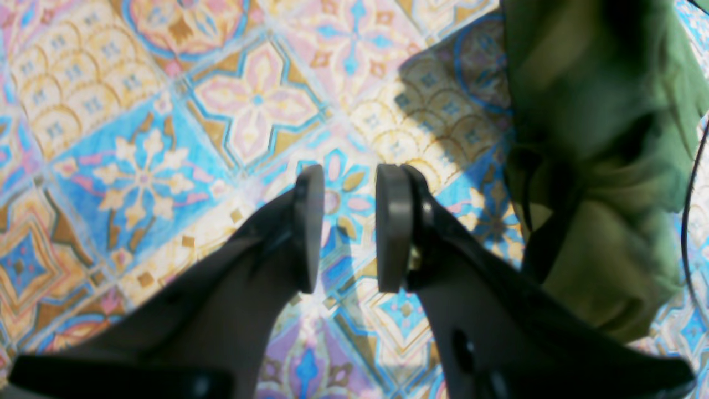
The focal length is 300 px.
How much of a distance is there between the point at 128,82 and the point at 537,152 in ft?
0.950

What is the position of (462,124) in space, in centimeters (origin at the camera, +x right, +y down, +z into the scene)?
(7.8, -6.0, 23.1)

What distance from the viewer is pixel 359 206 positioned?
211mm

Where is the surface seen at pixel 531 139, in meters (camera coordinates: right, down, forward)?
(0.123, -0.045, 0.215)

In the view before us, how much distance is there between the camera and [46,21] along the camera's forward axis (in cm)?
20.6

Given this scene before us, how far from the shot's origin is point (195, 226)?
195mm

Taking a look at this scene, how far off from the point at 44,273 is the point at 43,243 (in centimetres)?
1.9

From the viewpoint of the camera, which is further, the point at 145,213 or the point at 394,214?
the point at 145,213

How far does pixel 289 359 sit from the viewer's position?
19.2cm

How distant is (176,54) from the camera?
0.693 ft

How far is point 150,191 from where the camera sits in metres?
0.196

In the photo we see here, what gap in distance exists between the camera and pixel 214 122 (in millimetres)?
207

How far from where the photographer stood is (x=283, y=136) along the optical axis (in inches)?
8.32

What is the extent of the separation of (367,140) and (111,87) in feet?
0.588

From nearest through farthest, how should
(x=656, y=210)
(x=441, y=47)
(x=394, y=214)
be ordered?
(x=394, y=214) < (x=656, y=210) < (x=441, y=47)

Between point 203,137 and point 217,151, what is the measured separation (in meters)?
0.014

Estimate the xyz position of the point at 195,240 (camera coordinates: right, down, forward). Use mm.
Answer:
(-107, 24, 194)

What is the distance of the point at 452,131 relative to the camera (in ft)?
0.752

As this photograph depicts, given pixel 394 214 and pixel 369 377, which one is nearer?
pixel 394 214

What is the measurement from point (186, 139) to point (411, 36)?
7.26 inches

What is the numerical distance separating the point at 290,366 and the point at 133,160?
169 mm

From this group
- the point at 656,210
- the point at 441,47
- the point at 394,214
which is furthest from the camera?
the point at 441,47
